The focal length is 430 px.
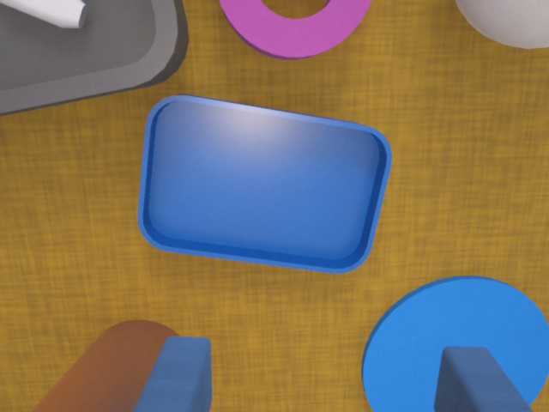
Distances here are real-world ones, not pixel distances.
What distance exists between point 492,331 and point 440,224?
0.063m

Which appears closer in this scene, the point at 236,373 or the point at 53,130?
the point at 53,130

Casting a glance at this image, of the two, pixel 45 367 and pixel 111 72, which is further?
pixel 45 367

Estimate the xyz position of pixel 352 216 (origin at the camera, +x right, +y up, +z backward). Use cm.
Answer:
(3.5, -0.5, -19.5)

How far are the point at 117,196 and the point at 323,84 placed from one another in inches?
4.00

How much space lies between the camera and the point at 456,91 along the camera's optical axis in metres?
0.185

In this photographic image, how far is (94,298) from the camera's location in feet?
0.662

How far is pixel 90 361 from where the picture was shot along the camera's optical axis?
16.9 centimetres

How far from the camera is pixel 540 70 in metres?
0.185

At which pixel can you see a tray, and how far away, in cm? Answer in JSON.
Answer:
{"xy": [261, 184], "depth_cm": 18.8}

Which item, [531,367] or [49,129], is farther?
[531,367]

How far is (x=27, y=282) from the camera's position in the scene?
198 millimetres

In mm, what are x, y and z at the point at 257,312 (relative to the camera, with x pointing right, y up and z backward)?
(-8, -52, -209)

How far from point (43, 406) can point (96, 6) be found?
0.145 metres

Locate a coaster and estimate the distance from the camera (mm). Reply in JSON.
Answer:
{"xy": [453, 321], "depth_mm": 211}

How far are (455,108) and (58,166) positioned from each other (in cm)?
17.3

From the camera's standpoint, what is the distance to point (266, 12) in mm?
155

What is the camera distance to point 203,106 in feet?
0.584

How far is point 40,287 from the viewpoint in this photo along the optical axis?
19.9 centimetres
